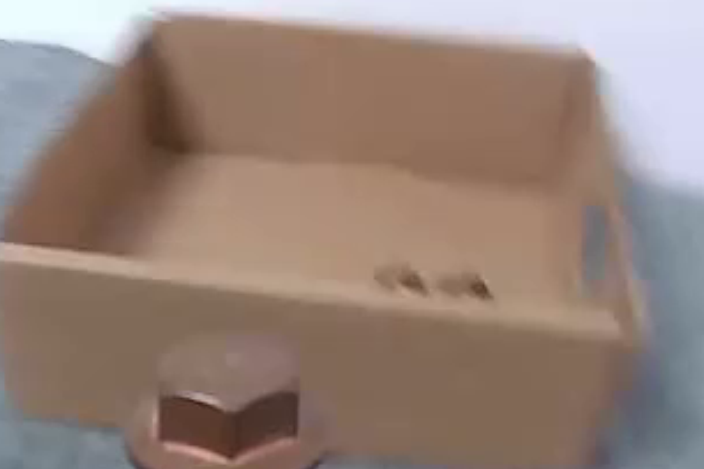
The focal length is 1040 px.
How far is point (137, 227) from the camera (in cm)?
42.9
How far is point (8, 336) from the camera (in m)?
0.328
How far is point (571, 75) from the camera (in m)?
0.433
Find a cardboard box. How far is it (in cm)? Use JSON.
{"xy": [280, 179], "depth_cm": 46.5}
